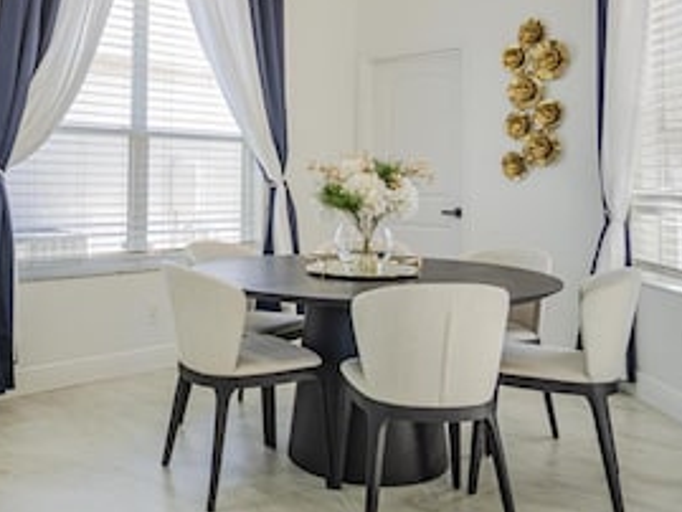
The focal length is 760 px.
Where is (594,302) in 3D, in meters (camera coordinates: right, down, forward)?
(0.85, 0.14, 2.82)

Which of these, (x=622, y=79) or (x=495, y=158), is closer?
(x=622, y=79)

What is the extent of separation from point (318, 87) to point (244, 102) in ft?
2.77

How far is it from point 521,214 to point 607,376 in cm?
219

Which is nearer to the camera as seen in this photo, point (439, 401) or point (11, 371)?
point (439, 401)

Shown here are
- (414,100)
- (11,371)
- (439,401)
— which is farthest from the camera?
(414,100)

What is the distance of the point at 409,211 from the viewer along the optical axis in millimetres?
3204

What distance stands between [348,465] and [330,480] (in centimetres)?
11

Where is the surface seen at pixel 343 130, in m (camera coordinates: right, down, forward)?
(0.00, -0.95, 5.69)

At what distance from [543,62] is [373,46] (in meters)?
1.41

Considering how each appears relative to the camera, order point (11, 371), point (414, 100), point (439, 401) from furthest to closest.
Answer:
point (414, 100), point (11, 371), point (439, 401)

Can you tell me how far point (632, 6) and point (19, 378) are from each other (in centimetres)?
373

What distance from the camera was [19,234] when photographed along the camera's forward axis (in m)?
3.80

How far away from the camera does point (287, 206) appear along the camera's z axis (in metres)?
5.18

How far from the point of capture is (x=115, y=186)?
428 centimetres

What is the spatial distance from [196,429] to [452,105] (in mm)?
2891

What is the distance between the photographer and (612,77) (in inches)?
164

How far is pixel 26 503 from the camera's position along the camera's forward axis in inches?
103

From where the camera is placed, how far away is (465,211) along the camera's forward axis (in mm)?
5171

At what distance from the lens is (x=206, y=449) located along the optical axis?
130 inches

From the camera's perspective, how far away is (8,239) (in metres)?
3.55

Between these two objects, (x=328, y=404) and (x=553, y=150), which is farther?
(x=553, y=150)

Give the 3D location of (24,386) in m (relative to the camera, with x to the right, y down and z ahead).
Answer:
(-1.65, 0.68, 3.82)
